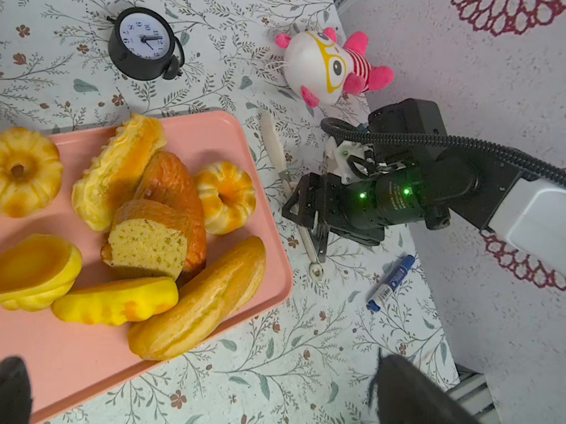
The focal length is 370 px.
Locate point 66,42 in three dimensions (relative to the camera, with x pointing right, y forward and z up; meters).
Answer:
(-0.286, 0.422, 0.210)

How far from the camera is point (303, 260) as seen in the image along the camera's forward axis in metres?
0.57

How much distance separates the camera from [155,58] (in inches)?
18.30

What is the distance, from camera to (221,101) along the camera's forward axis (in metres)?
0.55

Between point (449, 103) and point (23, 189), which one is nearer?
point (23, 189)

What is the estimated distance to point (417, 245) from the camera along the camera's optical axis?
789 millimetres

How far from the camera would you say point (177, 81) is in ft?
1.68

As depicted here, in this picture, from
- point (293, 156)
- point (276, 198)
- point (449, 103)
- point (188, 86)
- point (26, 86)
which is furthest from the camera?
point (449, 103)

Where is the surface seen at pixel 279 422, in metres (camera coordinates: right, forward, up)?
(-0.012, 0.495, -0.241)

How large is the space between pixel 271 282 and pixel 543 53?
50.4cm

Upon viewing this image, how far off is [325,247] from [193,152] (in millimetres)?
229

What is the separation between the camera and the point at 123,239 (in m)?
0.36

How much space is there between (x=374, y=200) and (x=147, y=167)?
26.9 cm

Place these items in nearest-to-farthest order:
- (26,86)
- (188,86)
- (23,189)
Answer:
(23,189) → (26,86) → (188,86)

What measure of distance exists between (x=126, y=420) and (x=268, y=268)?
0.24 meters

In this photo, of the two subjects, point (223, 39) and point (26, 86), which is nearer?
point (26, 86)

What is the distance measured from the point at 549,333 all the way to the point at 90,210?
67.3 cm

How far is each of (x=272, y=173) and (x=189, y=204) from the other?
19.1 cm

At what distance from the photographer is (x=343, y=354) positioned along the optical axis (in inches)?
22.78

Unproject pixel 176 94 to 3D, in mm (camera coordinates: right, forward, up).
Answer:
(-157, 505, 161)

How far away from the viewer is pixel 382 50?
0.79 m

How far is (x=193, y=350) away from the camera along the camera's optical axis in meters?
0.45

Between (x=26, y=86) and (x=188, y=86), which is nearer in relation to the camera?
(x=26, y=86)
